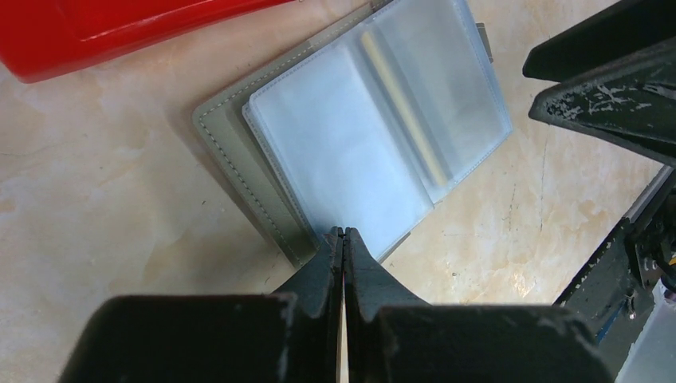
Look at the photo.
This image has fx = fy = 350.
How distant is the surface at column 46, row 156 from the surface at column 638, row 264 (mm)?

443 millimetres

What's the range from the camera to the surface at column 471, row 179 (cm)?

20.8 centimetres

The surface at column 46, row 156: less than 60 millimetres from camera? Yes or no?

No

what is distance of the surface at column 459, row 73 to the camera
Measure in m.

0.179 metres

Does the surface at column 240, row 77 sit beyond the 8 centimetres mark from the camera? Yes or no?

Yes

